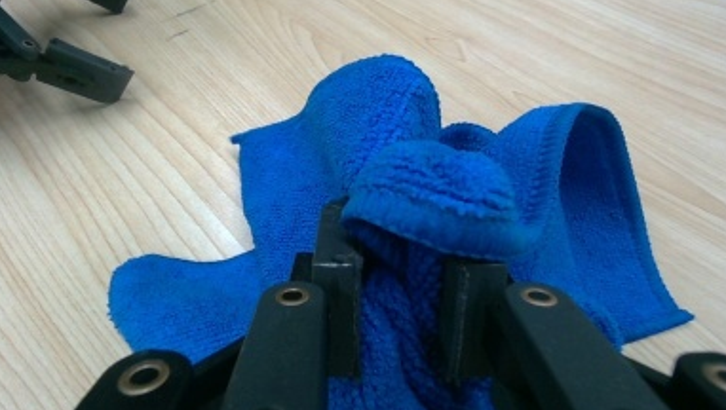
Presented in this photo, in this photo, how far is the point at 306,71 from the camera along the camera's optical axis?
250 mm

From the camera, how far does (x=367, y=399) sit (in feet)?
0.28

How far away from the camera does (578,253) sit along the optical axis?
0.544 feet

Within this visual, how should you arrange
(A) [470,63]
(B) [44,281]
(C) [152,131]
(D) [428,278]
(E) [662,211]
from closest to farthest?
(D) [428,278], (B) [44,281], (E) [662,211], (C) [152,131], (A) [470,63]

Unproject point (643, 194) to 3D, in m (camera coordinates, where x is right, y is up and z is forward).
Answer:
(0.134, 0.005, 0.199)

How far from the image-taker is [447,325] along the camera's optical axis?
0.08 meters

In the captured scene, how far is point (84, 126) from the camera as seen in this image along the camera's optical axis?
0.735ft

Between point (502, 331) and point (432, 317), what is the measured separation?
0.066 feet

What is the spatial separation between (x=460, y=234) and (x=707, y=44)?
0.966ft

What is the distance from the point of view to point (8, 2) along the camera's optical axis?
29.2 cm

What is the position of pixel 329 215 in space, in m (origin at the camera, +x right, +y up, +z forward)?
(-0.008, -0.002, 0.096)

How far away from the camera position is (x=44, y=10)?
0.29m

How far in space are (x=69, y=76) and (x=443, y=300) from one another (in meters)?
0.23

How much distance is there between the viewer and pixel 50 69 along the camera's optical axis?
20.2 cm

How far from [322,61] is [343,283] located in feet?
0.67

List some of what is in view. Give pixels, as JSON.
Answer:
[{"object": "blue microfibre cloth", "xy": [523, 177]}]

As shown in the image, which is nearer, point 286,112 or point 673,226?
point 673,226

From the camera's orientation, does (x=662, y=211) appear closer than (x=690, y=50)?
Yes
